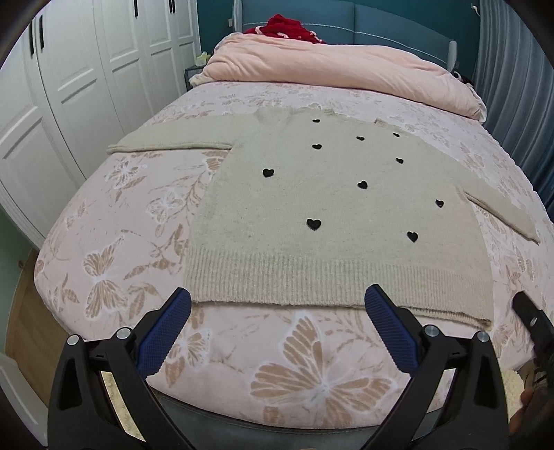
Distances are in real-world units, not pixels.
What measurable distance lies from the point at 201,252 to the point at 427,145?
0.614 m

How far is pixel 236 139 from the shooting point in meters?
0.434

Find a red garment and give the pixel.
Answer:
(287,26)

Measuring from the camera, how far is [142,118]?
1.130 m

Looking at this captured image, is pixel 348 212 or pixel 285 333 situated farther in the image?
pixel 348 212

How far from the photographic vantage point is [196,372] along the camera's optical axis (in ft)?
0.567

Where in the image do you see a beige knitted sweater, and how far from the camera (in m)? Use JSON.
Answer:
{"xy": [329, 208], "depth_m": 0.303}

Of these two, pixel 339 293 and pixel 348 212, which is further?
pixel 348 212

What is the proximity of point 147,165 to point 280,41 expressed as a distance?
1047mm

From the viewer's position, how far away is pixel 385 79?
0.745 m

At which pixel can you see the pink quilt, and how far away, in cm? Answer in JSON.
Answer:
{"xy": [346, 72], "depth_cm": 73.0}

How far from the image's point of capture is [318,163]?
373mm

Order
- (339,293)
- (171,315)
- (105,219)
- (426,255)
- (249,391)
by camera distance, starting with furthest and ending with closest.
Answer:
(105,219) → (426,255) → (339,293) → (249,391) → (171,315)

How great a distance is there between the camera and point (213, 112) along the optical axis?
0.559 m

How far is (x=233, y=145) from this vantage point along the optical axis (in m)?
0.415

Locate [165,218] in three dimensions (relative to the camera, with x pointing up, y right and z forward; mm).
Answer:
(10, -172, 298)

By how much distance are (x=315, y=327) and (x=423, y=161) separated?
0.445 metres

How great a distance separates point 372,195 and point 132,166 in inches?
19.59

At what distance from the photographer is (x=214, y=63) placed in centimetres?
77.6

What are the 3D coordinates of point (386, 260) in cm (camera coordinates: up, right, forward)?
(-4.6, 14.1, 24.6)

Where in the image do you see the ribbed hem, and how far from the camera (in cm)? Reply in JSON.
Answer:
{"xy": [312, 280], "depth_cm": 23.4}
